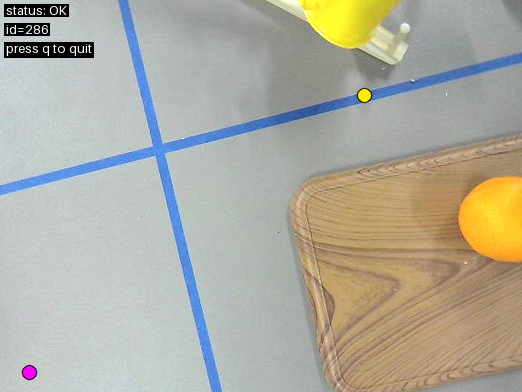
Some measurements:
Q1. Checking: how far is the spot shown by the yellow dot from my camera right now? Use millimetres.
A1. ~428 millimeters.

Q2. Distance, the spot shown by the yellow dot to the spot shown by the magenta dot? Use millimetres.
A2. ~437 millimeters.

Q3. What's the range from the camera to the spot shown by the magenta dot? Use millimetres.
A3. ~426 millimeters.

